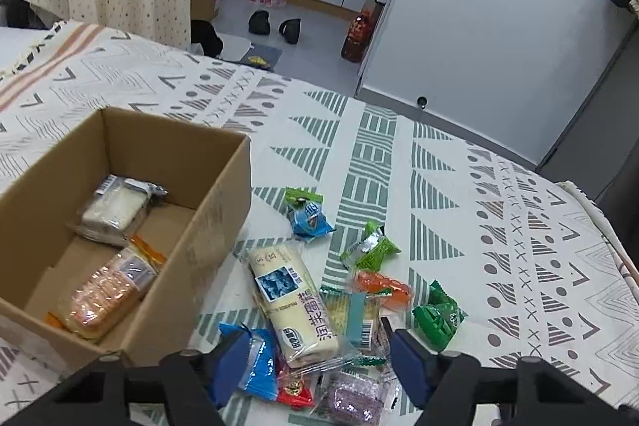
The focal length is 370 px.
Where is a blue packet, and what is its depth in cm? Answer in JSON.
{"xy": [304, 207], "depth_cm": 35.5}
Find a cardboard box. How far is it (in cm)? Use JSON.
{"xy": [14, 267], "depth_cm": 20.7}
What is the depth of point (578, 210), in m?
0.53
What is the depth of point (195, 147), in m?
0.28
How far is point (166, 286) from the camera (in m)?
0.18
